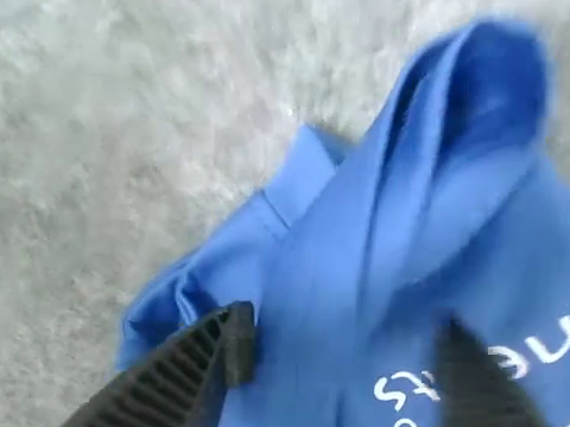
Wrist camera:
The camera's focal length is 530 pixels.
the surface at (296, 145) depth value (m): 0.147
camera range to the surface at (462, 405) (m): 0.094
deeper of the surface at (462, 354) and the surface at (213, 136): surface at (213, 136)
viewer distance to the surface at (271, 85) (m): 0.149
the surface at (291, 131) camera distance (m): 0.152
